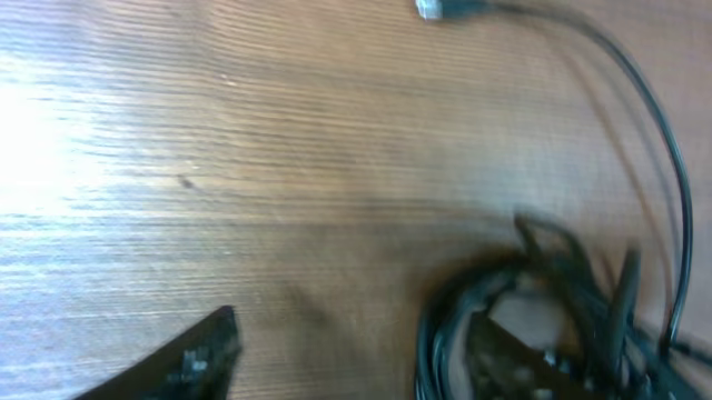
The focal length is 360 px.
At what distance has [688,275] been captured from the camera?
187mm

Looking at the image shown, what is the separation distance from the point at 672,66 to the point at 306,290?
0.22 metres

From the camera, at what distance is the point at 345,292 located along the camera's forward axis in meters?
0.14

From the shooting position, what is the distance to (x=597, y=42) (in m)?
0.18

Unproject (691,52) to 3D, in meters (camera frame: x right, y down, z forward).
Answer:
(0.182, -0.080, 0.194)

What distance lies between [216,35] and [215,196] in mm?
59

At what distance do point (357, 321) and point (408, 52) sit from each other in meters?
0.11

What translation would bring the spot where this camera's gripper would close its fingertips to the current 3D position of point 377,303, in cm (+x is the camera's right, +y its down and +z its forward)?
(0.9, 0.7, 4.8)

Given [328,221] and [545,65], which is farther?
[545,65]

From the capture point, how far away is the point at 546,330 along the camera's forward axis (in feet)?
0.54

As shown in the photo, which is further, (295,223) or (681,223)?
(681,223)

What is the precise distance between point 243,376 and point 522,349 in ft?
0.33

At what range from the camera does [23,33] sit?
11.6 cm

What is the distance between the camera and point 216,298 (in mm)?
128

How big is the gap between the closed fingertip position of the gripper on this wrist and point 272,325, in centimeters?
4.9

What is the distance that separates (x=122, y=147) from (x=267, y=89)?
5.3 cm

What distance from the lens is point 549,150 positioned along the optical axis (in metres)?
0.17

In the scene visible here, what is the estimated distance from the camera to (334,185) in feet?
0.46

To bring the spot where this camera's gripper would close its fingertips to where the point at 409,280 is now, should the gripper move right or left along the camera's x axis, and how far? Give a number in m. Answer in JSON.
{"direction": "right", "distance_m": 0.023}

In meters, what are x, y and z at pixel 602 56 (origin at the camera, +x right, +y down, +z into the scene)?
(0.122, -0.072, 0.178)

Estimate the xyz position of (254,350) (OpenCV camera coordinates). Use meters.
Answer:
(-0.037, 0.054, 0.130)

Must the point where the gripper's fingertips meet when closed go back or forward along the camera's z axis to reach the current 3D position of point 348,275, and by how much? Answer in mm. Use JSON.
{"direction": "forward", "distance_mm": 45}

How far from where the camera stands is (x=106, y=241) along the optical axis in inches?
4.70

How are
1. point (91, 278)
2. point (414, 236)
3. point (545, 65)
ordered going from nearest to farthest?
point (91, 278), point (414, 236), point (545, 65)

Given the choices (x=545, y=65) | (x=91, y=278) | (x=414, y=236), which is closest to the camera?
(x=91, y=278)

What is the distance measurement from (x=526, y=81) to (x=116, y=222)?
177 mm

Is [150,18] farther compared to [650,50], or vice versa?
[650,50]
